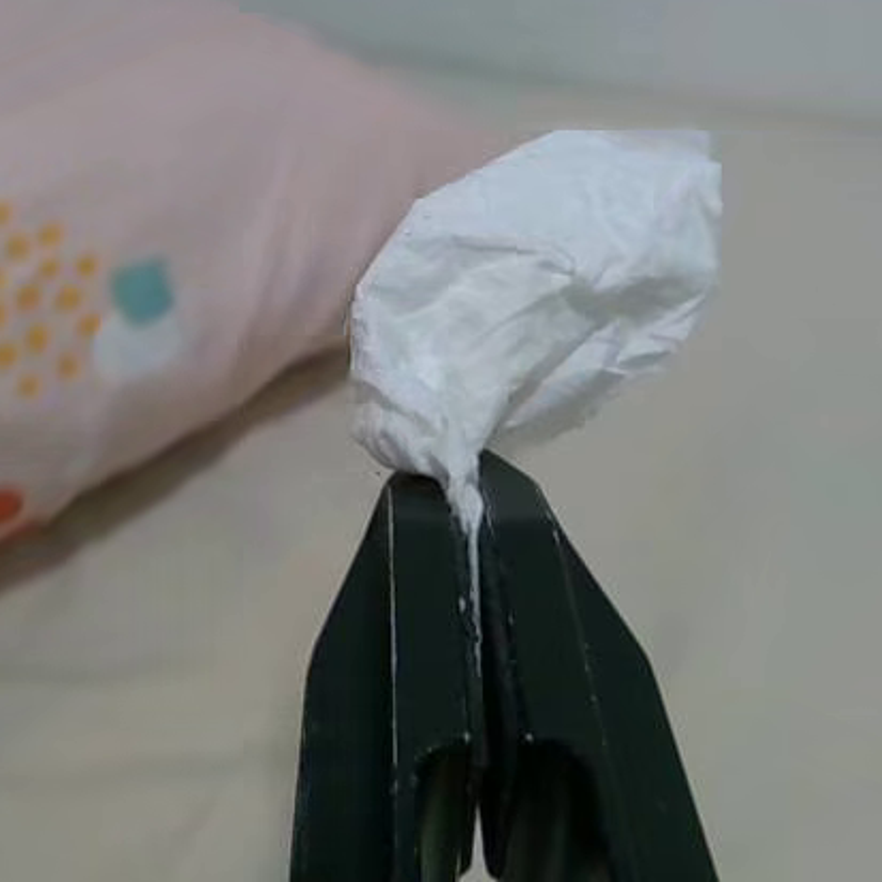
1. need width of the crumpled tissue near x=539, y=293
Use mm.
37mm
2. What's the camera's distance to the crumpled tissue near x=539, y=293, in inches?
4.4in
